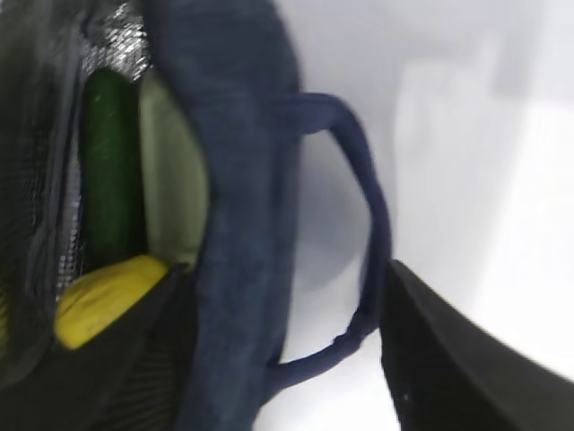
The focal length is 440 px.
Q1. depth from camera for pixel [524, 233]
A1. Maybe 227 millimeters.

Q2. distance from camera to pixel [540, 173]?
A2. Maybe 225 millimeters.

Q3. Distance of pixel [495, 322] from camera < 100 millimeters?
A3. No.

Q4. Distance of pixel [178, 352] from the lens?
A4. Estimated at 102 millimeters.

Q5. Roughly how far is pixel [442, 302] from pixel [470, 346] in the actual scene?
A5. approx 15 millimeters

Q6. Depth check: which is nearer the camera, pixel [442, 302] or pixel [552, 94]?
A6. Pixel [442, 302] is the nearer one.

